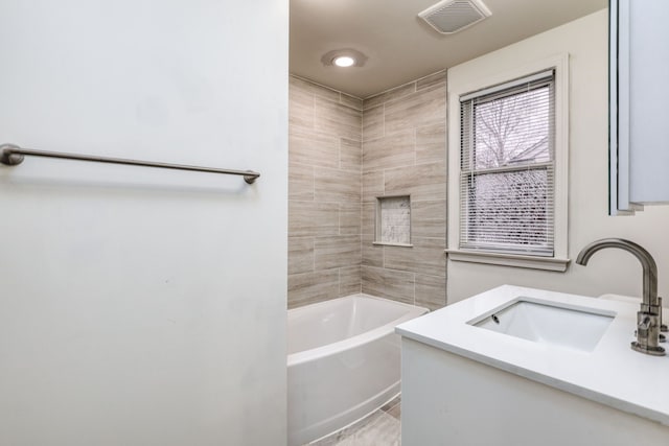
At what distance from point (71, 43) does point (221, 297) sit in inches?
35.7

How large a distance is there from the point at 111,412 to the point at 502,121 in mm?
2533

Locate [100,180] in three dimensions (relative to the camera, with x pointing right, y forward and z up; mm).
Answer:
(-710, 958, 130)

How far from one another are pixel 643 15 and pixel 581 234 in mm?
1479

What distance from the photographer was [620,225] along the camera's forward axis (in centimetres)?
168

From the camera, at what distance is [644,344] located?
29.9 inches

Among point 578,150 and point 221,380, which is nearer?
point 221,380

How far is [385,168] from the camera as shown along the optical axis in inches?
110

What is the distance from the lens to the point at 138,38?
3.29 ft

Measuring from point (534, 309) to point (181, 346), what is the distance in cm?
132

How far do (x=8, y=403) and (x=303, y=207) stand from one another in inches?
75.5

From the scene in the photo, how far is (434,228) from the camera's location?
8.06 feet

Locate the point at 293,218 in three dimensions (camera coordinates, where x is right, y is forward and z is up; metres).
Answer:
(-0.33, 2.49, 0.03)

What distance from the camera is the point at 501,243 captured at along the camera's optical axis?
2145 mm

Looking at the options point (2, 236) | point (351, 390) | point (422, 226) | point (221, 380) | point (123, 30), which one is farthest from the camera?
point (422, 226)

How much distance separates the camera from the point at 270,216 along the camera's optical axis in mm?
1340

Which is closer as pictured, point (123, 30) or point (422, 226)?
point (123, 30)

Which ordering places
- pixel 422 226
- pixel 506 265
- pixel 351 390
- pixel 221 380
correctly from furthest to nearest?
1. pixel 422 226
2. pixel 506 265
3. pixel 351 390
4. pixel 221 380

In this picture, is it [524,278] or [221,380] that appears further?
[524,278]

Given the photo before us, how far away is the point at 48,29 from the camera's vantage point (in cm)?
86

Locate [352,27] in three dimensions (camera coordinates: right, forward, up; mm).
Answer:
(109, 1874, 1162)

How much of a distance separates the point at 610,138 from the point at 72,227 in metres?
1.41

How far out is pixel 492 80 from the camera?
7.05ft
